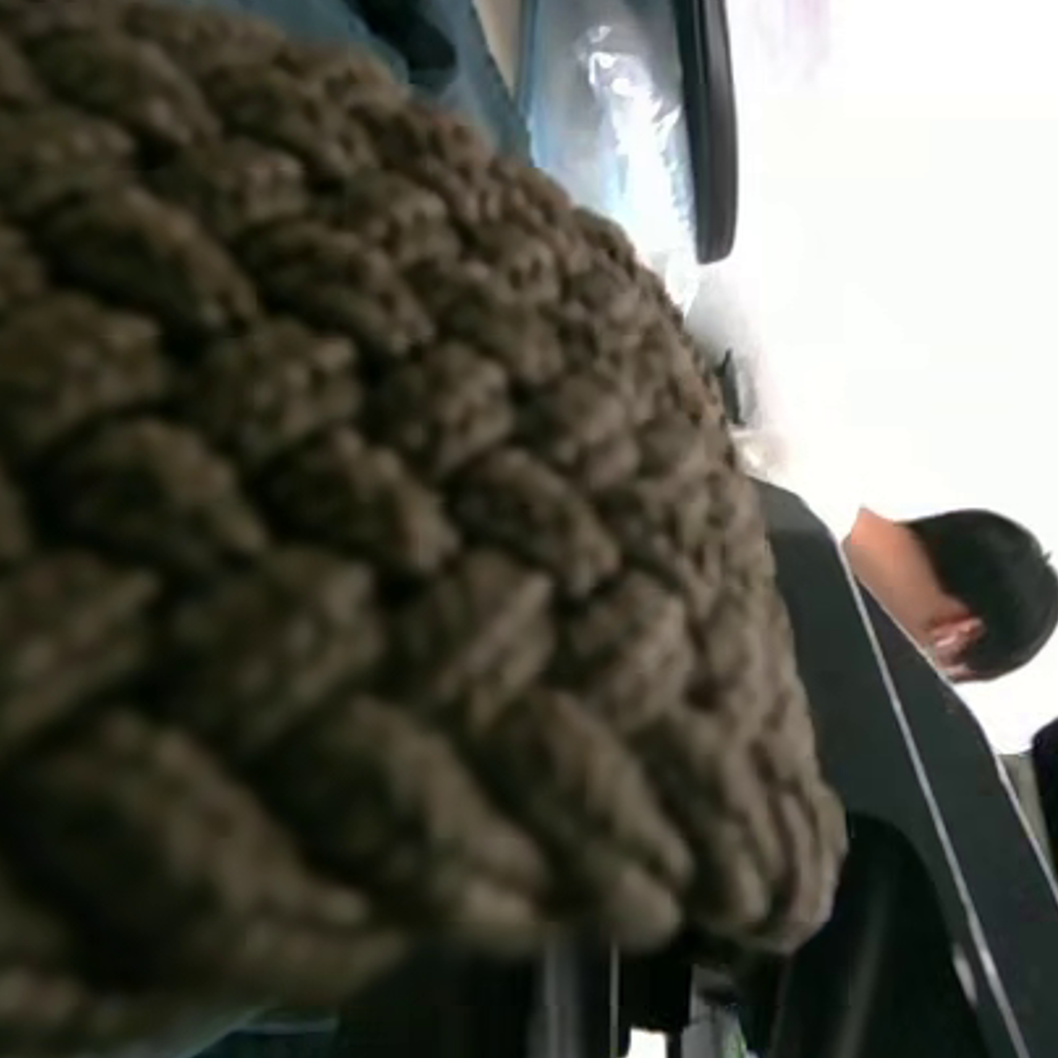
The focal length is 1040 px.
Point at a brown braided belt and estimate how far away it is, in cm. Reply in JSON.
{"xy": [271, 603], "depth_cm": 5.2}
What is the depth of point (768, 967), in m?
0.063
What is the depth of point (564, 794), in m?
0.053
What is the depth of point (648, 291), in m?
0.072
